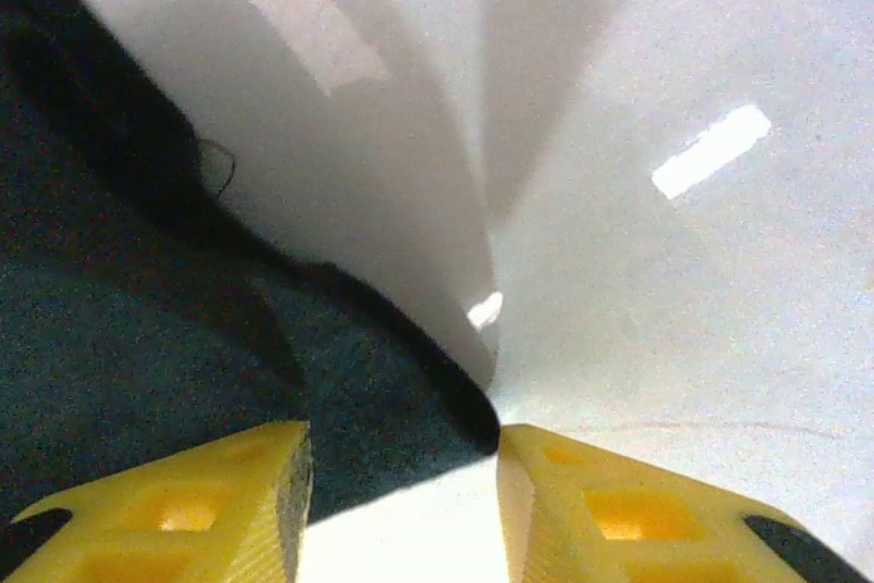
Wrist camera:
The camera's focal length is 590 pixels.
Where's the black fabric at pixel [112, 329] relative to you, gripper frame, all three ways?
left 1.9 inches, then up 0.6 inches, then forward 0.4 inches
